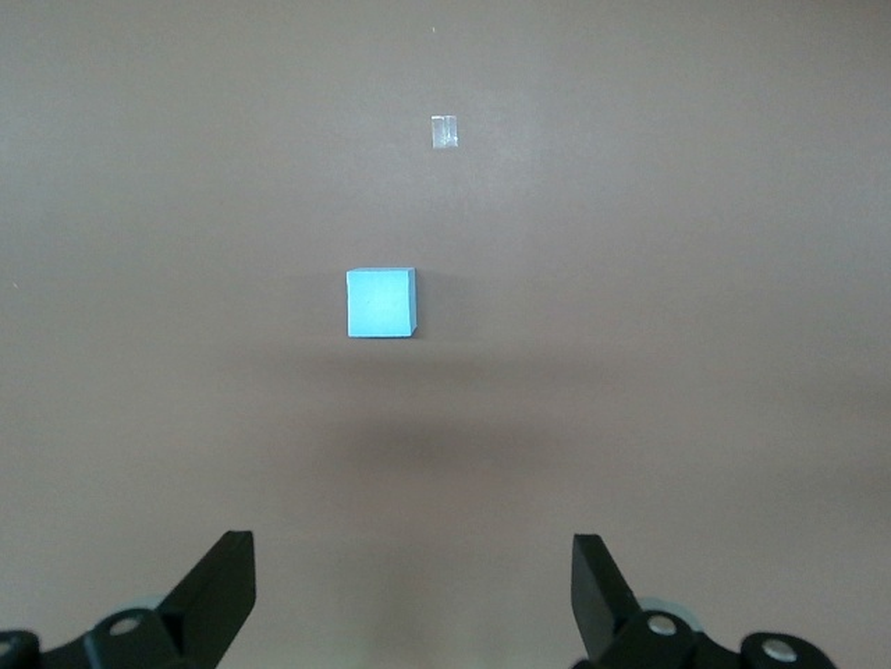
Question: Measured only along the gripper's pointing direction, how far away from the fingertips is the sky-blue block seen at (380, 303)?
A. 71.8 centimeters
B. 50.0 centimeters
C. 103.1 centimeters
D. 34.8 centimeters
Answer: D.

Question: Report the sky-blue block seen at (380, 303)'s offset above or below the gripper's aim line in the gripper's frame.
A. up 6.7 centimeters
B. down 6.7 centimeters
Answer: A.

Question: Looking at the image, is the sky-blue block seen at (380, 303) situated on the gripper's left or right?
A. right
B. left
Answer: B.

